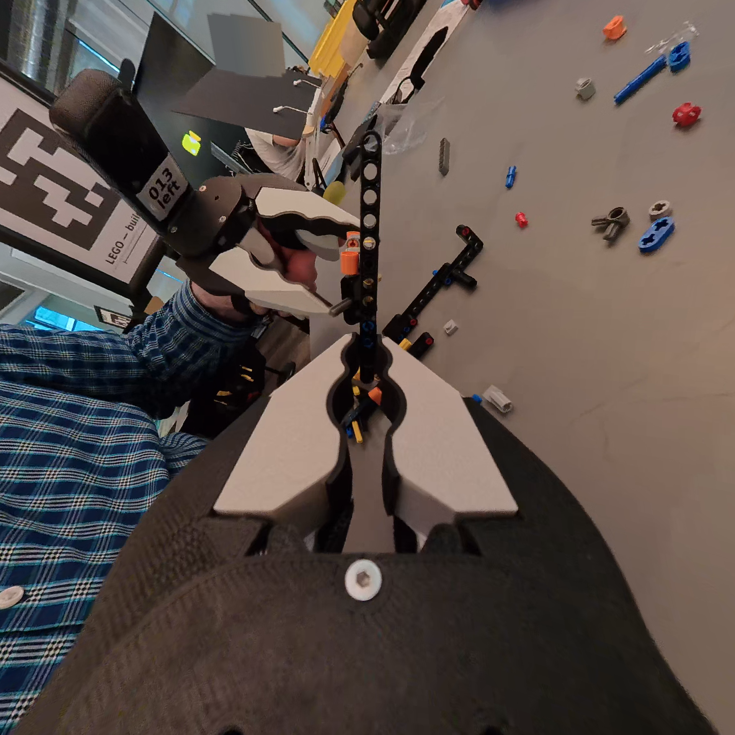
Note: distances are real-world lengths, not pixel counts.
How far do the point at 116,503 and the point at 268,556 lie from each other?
245mm

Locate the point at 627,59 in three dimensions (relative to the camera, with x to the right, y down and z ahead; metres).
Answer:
(0.164, -0.194, 0.195)

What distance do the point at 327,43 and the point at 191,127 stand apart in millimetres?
2261

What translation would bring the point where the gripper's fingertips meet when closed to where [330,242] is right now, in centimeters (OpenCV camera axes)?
(-2.9, -8.3, 8.9)

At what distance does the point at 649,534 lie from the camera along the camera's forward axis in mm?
105

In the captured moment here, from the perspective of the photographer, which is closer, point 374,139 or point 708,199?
point 374,139

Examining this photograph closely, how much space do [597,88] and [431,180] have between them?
0.16 m

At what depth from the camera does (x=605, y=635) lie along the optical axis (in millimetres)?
47

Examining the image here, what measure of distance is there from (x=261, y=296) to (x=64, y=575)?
19.8 cm

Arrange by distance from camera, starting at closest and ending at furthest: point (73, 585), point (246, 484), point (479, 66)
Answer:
point (246, 484) < point (73, 585) < point (479, 66)

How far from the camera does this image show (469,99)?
1.118ft

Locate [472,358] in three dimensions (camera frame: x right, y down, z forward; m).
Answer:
(0.066, -0.006, 0.194)

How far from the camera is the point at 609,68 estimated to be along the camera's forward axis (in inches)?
8.00

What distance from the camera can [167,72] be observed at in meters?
2.60

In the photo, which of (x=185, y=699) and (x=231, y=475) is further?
(x=231, y=475)

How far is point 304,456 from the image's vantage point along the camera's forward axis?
75mm

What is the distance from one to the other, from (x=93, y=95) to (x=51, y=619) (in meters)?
0.28

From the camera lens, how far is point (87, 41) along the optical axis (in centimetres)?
317.3

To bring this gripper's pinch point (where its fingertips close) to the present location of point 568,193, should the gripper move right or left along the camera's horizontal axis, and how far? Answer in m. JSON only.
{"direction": "right", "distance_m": 0.123}

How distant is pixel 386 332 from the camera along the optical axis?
0.27 meters

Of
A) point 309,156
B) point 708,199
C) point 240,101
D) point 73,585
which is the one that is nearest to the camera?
point 708,199

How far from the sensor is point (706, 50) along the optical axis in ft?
0.52

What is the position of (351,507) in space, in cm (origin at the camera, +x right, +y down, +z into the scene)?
(-1.1, 10.1, 22.3)

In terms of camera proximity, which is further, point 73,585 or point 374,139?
point 73,585

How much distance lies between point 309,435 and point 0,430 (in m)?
0.29

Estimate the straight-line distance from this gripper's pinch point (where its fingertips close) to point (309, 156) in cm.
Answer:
100.5

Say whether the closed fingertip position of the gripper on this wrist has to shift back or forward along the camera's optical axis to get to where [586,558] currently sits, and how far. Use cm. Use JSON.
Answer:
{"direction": "back", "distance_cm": 9.6}
